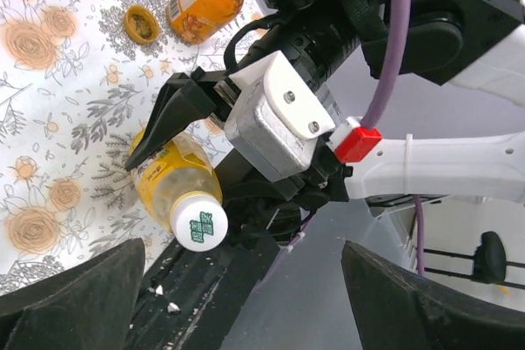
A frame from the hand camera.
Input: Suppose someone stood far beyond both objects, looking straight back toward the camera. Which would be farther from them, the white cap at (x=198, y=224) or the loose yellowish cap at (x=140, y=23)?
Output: The white cap.
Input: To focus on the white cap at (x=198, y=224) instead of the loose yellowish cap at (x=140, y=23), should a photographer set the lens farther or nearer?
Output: Nearer.
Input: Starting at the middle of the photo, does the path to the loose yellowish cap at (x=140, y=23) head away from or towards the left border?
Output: Towards.
